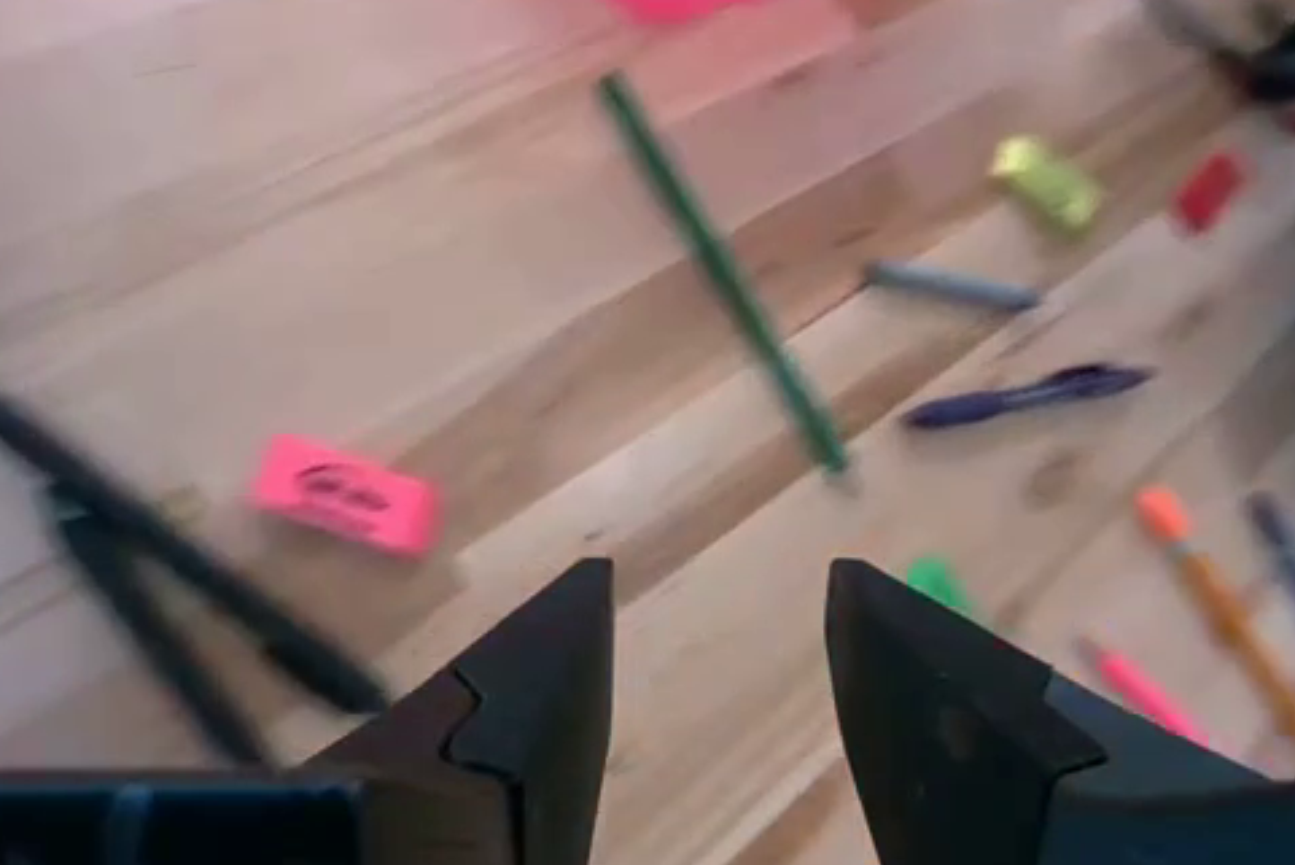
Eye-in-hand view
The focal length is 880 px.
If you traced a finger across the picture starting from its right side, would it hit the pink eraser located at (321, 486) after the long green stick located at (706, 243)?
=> yes
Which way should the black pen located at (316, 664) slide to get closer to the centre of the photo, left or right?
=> right
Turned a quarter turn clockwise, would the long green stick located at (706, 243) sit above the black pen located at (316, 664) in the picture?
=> no
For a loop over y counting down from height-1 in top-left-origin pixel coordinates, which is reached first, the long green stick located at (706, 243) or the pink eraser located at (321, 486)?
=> the pink eraser
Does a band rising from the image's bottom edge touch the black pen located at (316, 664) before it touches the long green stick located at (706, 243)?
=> yes
